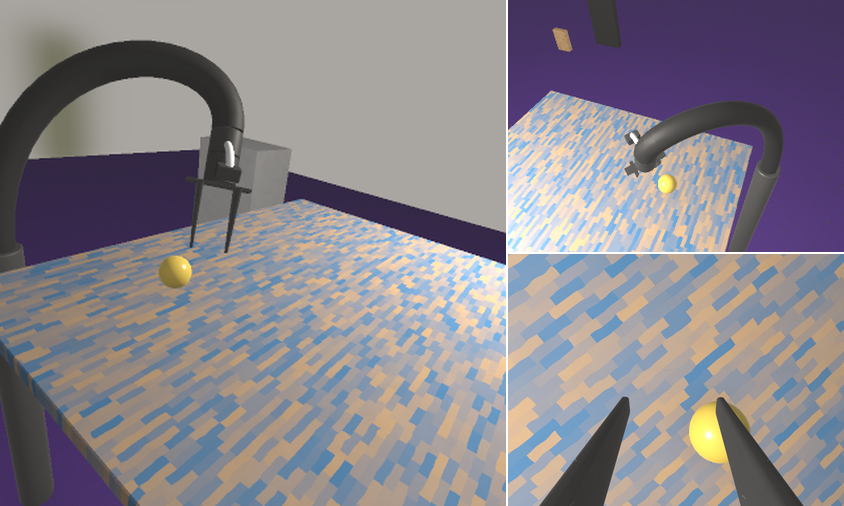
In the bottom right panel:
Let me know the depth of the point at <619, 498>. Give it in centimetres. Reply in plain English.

From where the picture was taken, the point at <619, 498> is about 24.0 cm away.

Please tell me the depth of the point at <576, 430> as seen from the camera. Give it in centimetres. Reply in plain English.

The z-distance from the camera to the point at <576, 430> is 23.2 cm.

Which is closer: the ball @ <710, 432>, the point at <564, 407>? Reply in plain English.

Out of the ball @ <710, 432> and the point at <564, 407>, closest to the camera is the ball @ <710, 432>.

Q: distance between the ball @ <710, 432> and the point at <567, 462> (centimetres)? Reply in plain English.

The actual distance between the ball @ <710, 432> and the point at <567, 462> is close to 17.1 cm.

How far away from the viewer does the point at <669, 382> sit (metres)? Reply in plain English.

Looking through the camera, the point at <669, 382> is about 0.247 m away.

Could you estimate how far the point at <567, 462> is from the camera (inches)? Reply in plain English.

Along the camera's viewing axis, the point at <567, 462> is 9.1 in out.

